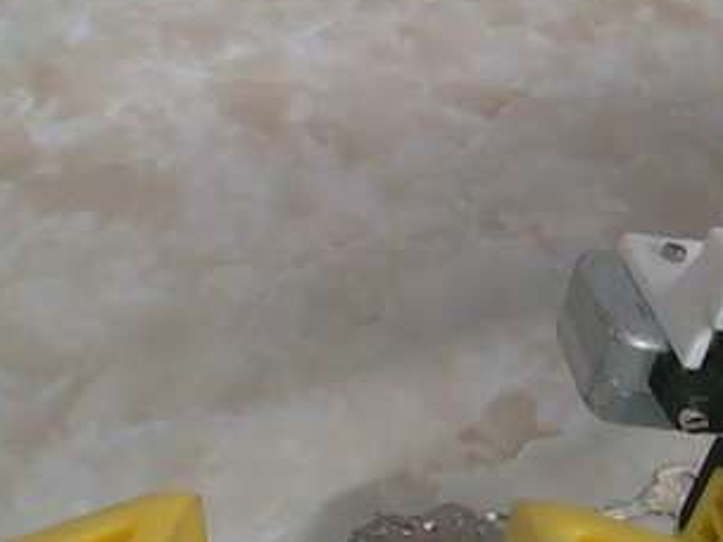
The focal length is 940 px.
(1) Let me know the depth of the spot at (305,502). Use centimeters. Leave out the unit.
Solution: 38.1
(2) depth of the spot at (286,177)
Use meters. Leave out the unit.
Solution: 0.476
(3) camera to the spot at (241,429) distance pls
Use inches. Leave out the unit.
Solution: 15.6
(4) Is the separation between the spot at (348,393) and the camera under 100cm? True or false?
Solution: true
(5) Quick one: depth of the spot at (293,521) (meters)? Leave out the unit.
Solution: 0.376
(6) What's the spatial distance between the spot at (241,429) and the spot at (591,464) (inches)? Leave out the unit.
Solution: 5.8
